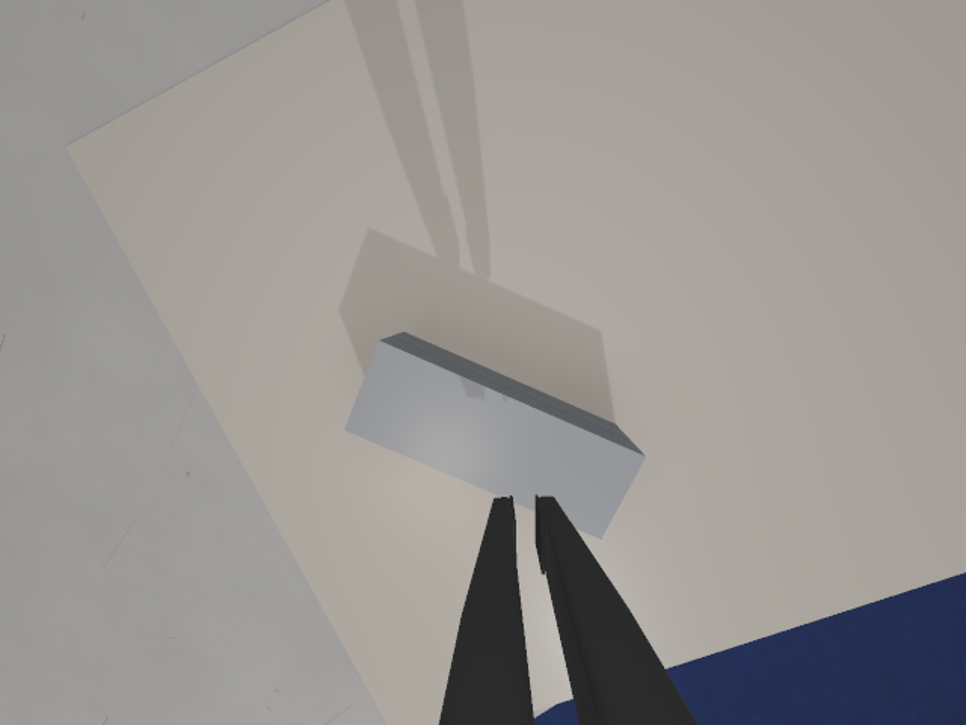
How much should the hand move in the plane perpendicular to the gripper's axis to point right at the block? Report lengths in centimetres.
0.9 cm left, then 2.0 cm up
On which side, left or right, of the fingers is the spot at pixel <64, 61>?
Left
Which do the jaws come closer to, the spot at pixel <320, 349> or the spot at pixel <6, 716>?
The spot at pixel <320, 349>
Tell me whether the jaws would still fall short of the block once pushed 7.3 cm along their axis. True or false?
False
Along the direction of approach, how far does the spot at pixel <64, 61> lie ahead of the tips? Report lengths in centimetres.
7.4 cm
